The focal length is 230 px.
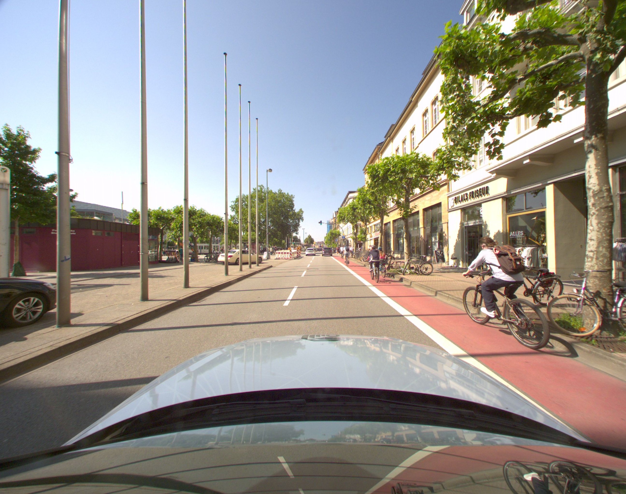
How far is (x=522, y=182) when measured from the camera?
10604 millimetres

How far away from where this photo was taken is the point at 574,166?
333 inches

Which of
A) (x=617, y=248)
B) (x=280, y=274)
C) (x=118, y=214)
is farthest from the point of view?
(x=118, y=214)

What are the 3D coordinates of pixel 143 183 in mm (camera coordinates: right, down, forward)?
(-4769, -1686, 6440)

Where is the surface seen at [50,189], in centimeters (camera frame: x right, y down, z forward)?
(-1451, -300, 1275)

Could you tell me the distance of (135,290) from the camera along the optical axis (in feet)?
26.9

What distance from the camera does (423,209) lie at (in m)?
20.7

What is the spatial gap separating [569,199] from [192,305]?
1409cm

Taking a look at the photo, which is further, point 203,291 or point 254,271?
point 254,271

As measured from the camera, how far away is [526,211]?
34.6ft

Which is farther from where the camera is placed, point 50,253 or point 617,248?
point 50,253

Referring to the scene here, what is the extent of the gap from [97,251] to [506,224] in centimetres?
2469

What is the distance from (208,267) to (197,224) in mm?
7010

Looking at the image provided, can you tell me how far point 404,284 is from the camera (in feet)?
31.3

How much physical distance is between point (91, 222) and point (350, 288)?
58.0 ft

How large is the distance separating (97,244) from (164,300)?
560 inches

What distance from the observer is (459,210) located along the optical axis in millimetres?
15246

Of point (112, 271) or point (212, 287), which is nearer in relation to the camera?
point (212, 287)

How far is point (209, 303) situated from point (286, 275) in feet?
20.5

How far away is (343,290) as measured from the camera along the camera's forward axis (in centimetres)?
807

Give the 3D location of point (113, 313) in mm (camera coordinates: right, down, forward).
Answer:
(-4443, 1465, 5113)

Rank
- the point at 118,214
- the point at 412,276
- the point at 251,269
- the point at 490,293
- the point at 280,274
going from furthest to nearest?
the point at 118,214 → the point at 251,269 → the point at 280,274 → the point at 412,276 → the point at 490,293

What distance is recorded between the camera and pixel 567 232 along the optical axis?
9.21 meters
